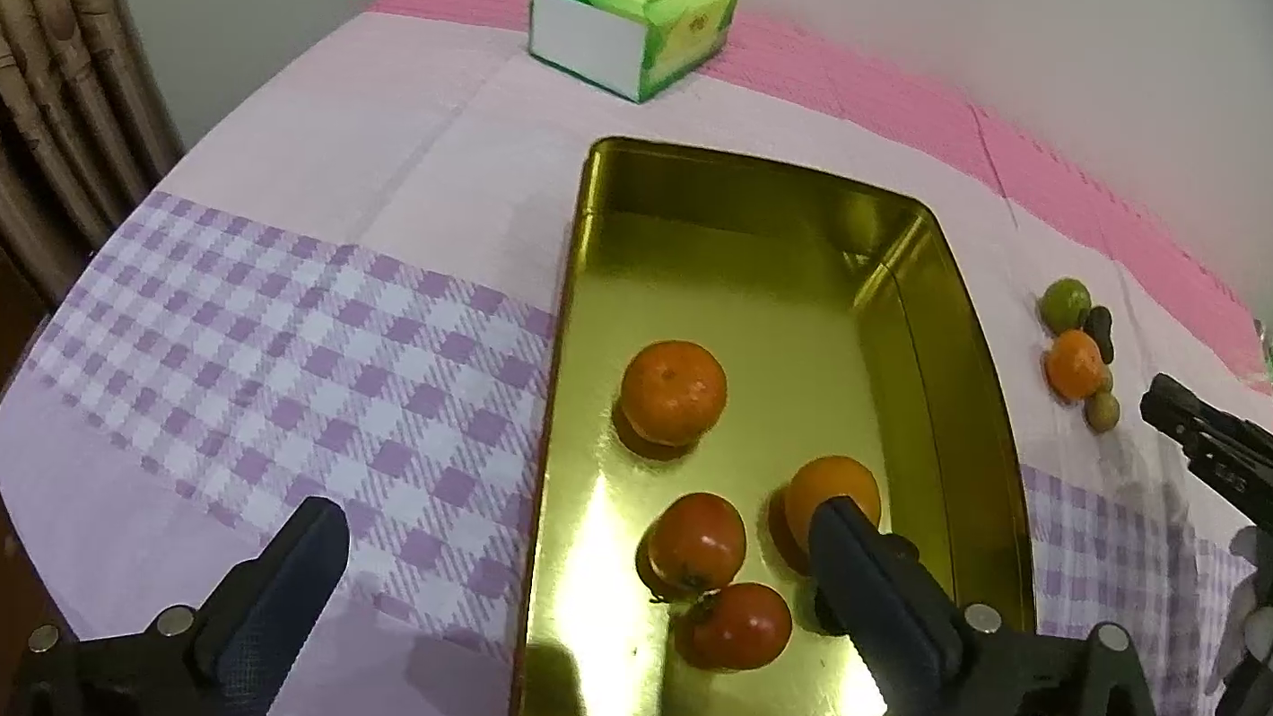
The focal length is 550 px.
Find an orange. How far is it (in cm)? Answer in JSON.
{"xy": [674, 381], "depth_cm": 18.8}
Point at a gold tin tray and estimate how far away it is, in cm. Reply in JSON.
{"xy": [823, 288], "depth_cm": 25.6}
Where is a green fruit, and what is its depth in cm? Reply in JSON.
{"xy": [1053, 309], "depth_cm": 25.5}
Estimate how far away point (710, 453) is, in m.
0.206
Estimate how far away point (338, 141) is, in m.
0.293
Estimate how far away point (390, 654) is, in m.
0.157
